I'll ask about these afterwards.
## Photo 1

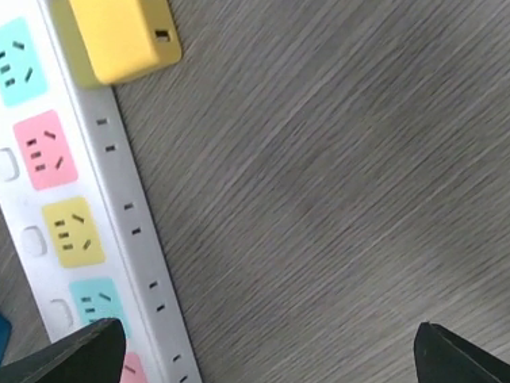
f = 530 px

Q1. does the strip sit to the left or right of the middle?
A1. Left.

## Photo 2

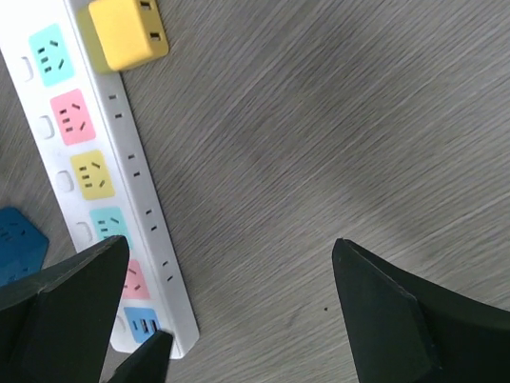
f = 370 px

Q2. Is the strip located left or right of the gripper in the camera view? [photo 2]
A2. Left.

